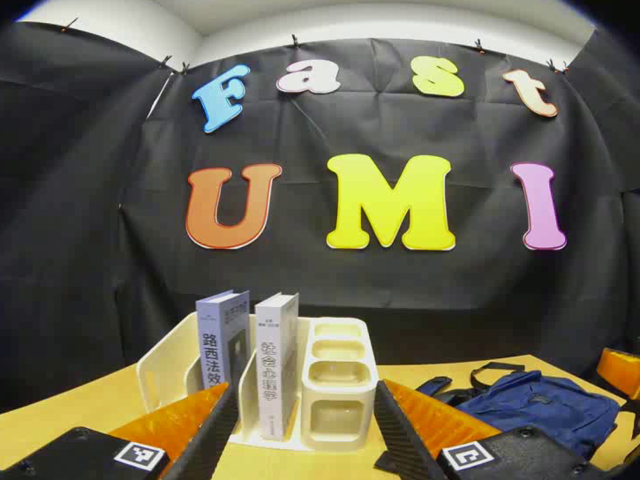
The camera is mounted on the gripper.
Q1. Say which is more distant from the camera: the white-covered book located at column 277, row 358 or the spot at column 390, row 139.
A1. the spot at column 390, row 139

Q2. the depth at the grey-covered book located at column 222, row 336?
A2. 0.321 m

Q3. Can you tell how far the spot at column 246, row 66 is from the camera?
A3. 0.841 m

Q4. How far from the camera would you say the spot at column 313, row 427 is?
A4. 0.291 m

Q5. What distance is the spot at column 104, row 416 from the camera at?
A5. 0.254 m

Q6. Would the spot at column 353, row 116 be more than 1 m from the camera in this shot? Return a boolean.
A6. false

Q7. the spot at column 458, row 270 vs the spot at column 267, row 468, which is further away
A7. the spot at column 458, row 270

Q8. how far apart the spot at column 267, row 468 and the white-covered book located at column 277, row 358
A8. 0.172 m

